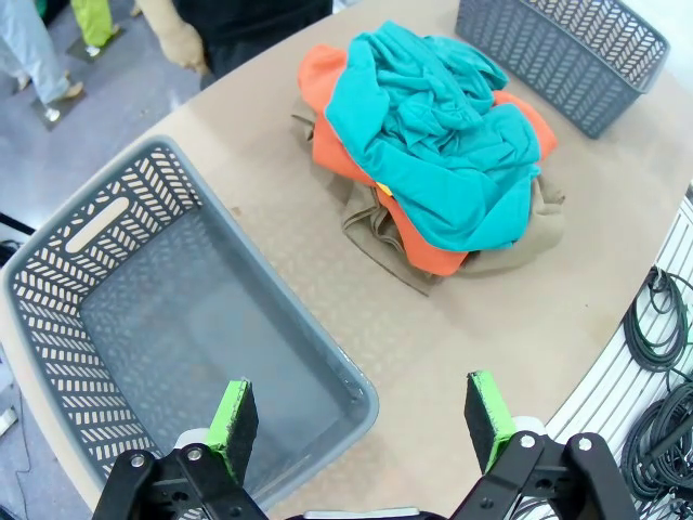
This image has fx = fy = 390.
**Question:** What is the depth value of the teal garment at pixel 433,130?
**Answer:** Roughly 32.0cm from the viewpoint.

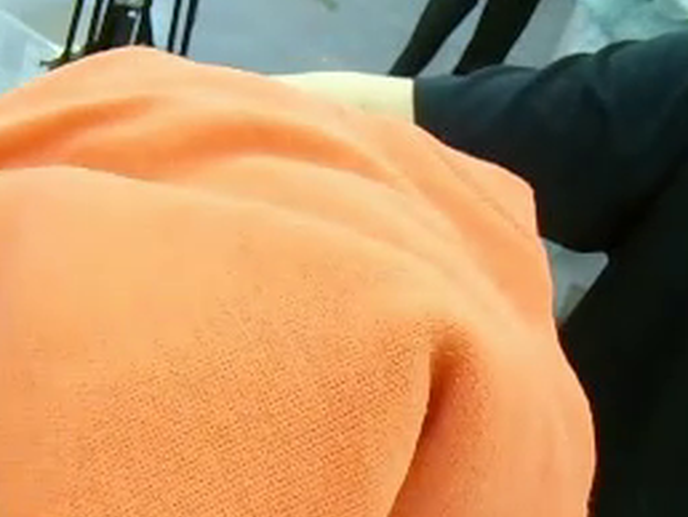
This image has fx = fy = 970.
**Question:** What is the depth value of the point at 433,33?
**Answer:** Roughly 293.4cm from the viewpoint.

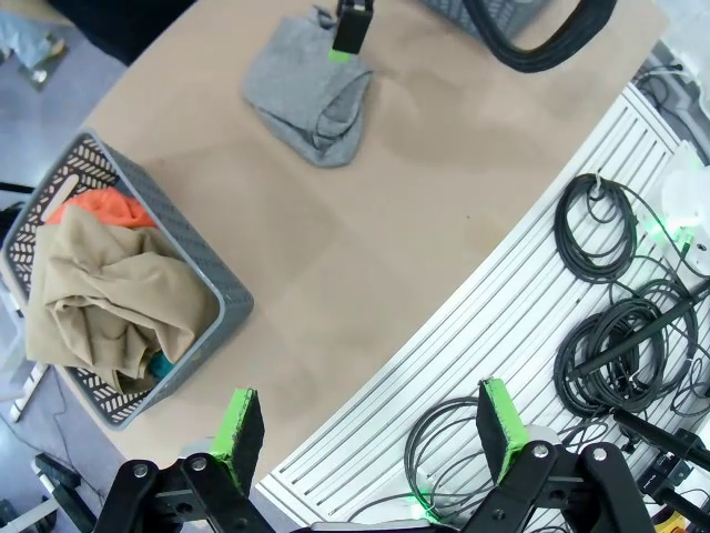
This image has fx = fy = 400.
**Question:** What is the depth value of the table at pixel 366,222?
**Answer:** Roughly 49.0cm from the viewpoint.

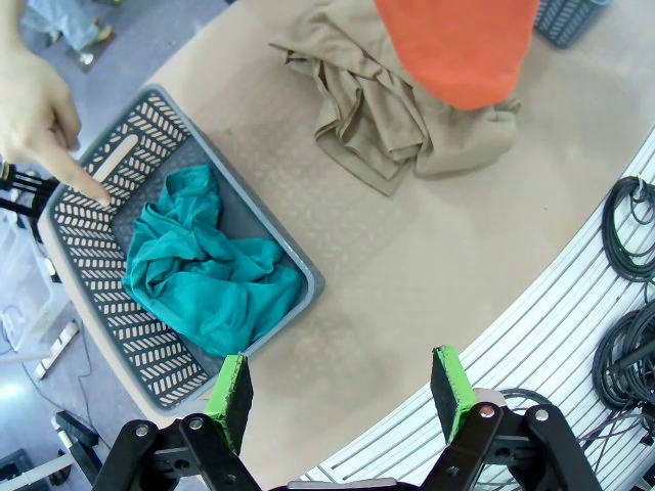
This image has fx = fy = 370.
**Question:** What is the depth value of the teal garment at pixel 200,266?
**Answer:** Roughly 38.2cm from the viewpoint.

